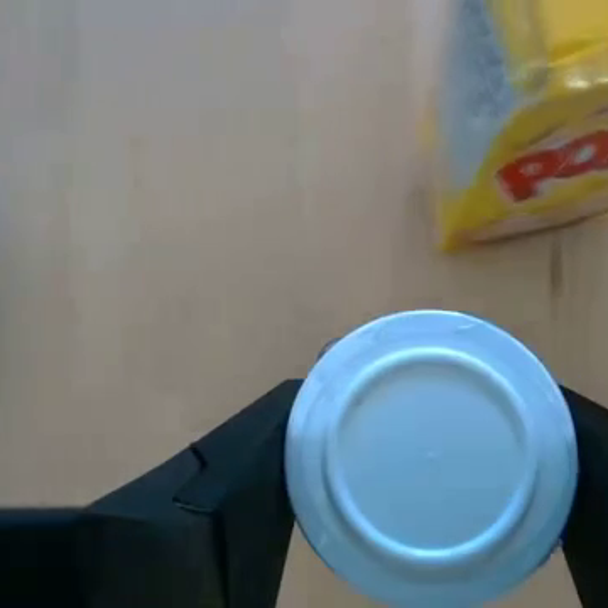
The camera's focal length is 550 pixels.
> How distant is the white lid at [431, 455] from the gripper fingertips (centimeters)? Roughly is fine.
3 centimeters
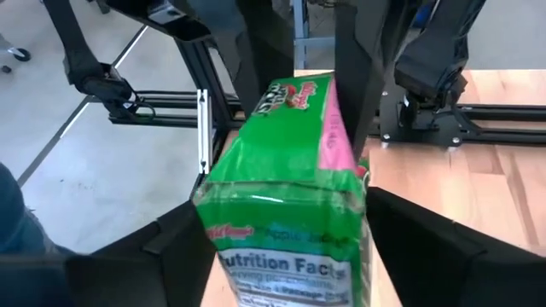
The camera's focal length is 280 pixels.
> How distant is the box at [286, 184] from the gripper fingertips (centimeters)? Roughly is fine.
5 centimeters
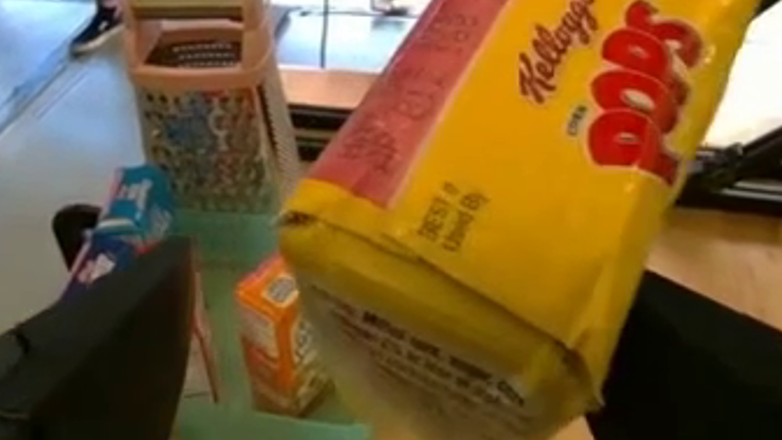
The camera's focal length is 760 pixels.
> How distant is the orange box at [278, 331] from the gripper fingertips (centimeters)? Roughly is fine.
39 centimeters
